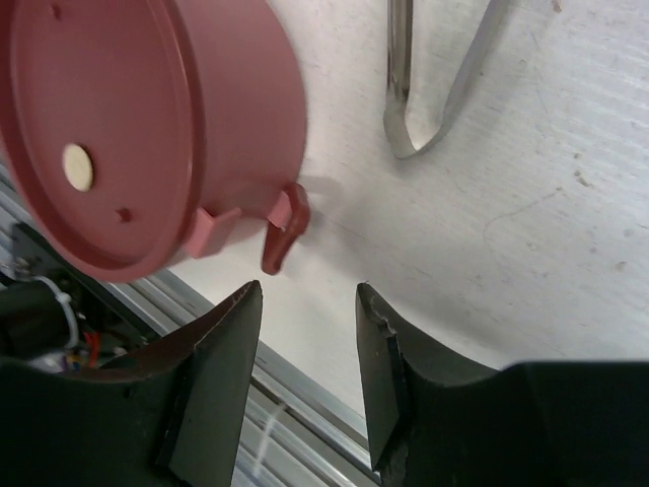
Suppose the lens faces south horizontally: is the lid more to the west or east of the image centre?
east
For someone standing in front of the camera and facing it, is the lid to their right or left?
right
